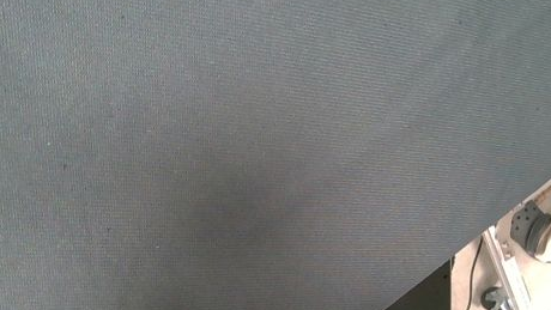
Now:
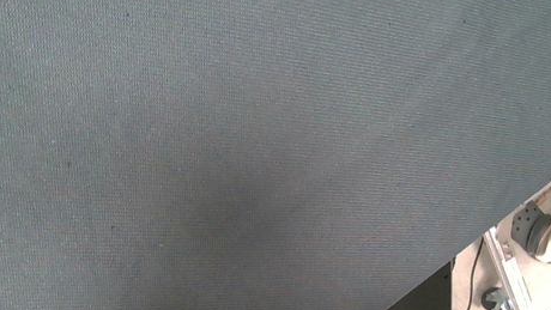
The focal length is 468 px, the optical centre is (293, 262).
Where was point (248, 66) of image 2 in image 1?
[244, 67]
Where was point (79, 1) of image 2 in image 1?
[75, 4]
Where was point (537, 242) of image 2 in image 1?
[536, 241]
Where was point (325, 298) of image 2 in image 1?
[322, 299]
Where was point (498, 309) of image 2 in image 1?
[498, 308]
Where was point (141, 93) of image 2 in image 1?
[137, 95]
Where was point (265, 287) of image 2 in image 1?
[262, 289]
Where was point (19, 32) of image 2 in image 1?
[15, 35]
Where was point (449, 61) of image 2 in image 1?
[446, 62]
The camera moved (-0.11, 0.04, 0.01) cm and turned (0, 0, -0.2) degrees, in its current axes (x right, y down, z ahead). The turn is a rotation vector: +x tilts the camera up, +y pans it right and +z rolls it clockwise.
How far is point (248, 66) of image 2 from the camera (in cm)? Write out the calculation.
Match in image 1: (244, 67)
Lens distortion: small
Corrected for the turn = (244, 67) rotated by (0, 0, 0.2) degrees = (245, 67)
Disparity in x = 245 − 248 = -3 px, too small to triangulate
Estimated depth ≈ 15.6 cm
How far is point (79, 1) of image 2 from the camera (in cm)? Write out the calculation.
Match in image 1: (75, 4)
Lens distortion: small
Corrected for the turn = (75, 4) rotated by (0, 0, 0.2) degrees = (76, 3)
Disparity in x = 76 − 79 = -3 px, too small to triangulate
Estimated depth ≈ 13.6 cm
